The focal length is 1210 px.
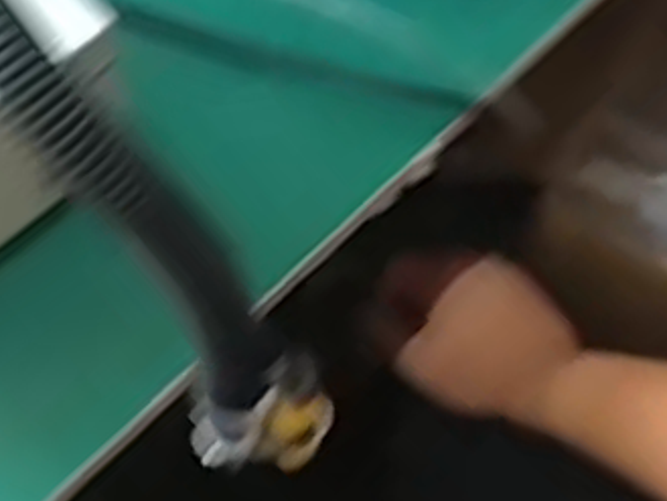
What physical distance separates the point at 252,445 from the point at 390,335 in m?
0.247

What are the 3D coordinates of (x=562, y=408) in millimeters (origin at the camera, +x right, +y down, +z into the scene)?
(126, 86, 676)

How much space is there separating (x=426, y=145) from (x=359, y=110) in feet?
0.119

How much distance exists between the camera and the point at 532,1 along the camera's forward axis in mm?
659

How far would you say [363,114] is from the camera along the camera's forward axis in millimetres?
585

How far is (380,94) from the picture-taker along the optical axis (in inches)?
22.88

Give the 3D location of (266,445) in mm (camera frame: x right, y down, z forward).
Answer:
(-28, 80, 504)

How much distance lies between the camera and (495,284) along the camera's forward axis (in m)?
0.738

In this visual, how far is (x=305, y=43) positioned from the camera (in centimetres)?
57.3

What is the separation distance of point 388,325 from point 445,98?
19.9cm

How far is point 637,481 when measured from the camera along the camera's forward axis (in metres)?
0.637

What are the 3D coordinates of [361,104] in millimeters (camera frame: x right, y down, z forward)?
(14, -71, 583)

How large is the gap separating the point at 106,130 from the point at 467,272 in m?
0.403

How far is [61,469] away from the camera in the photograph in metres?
0.601

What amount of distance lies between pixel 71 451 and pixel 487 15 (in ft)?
1.020

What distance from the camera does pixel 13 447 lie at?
0.595 meters

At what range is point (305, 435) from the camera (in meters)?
0.508
